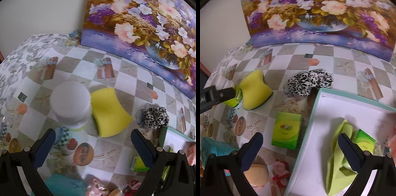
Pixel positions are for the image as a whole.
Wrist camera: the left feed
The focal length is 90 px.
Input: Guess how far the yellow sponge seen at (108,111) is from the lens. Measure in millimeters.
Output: Its depth is about 179 millimeters.
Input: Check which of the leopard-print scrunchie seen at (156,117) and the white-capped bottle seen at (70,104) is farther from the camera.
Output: That's the leopard-print scrunchie.
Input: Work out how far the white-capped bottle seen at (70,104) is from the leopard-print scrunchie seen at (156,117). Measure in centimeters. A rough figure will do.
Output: 20 centimeters
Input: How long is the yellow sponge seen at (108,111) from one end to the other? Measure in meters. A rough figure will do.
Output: It comes to about 0.10 meters.
